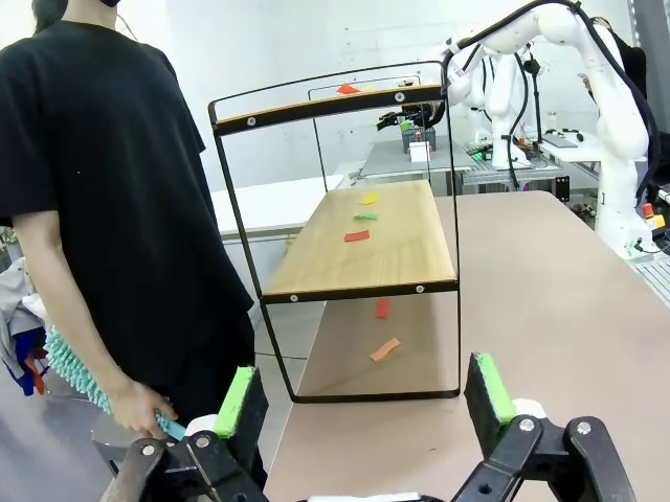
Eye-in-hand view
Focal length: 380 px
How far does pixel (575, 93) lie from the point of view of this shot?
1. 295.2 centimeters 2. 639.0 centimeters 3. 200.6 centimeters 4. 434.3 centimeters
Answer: 1
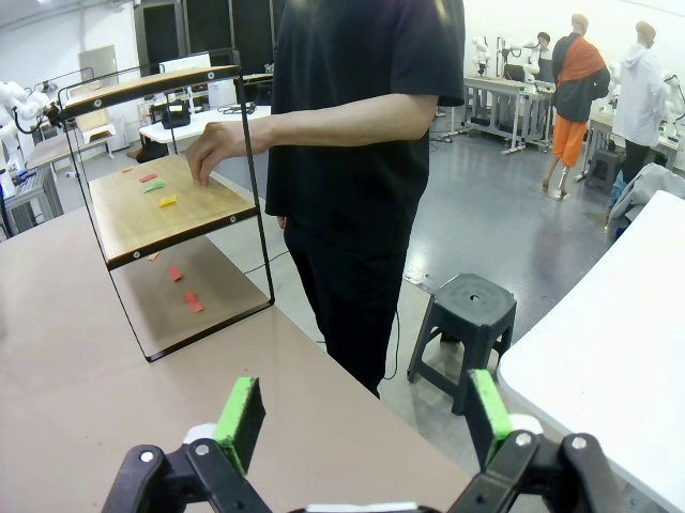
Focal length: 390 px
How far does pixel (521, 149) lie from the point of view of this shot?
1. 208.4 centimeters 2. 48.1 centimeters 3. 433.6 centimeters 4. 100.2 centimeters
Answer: 3
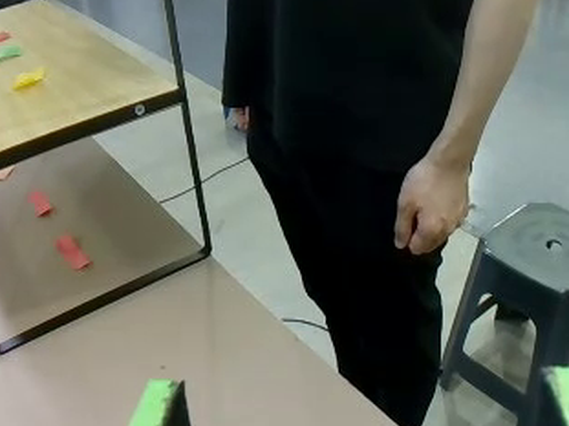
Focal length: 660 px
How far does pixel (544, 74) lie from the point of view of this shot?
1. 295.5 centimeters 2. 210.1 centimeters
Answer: 1
